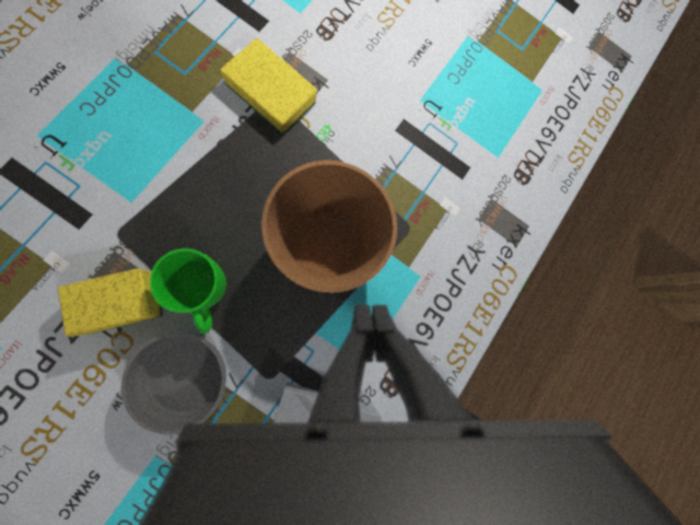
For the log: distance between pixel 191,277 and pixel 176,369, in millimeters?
117 millimeters
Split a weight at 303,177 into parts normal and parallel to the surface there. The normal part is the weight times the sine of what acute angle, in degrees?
8 degrees
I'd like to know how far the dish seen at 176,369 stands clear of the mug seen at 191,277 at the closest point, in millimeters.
5 millimeters
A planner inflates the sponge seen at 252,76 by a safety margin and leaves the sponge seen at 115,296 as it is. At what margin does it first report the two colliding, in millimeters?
257 millimeters
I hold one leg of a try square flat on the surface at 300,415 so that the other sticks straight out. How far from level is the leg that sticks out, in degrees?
90 degrees
